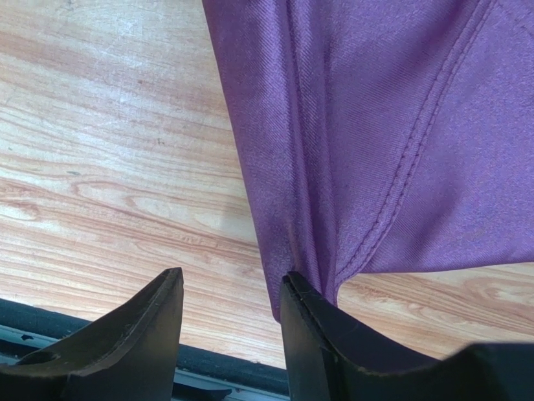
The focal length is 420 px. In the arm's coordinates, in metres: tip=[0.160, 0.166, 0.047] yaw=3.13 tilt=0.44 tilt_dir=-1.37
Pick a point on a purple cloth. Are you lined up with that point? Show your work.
Purple cloth: at (442, 118)
Spot straight below the gripper: (239, 233)
Offset right in the picture ≈ 0.074 m
Offset up in the picture ≈ 0.051 m
Picture right, in the arm's axes = (cos(yaw), sin(yaw)) = (cos(3.13), sin(3.13)) = (-1.000, 0.012)
Picture up, in the arm's axes = (-sin(yaw), cos(yaw)) = (-0.012, -1.000)
Move = offset right × picture right + offset up × picture up = 0.074 × (-1.000, 0.012) + 0.051 × (-0.012, -1.000) = (-0.075, -0.050) m
Goal = tip + move = (0.160, 0.166) + (-0.075, -0.050) = (0.085, 0.116) m
Length of the move = √((-0.075)² + (-0.050)²) = 0.090 m
Lined up (within 0.02 m)? 0.090 ≥ 0.02, so no
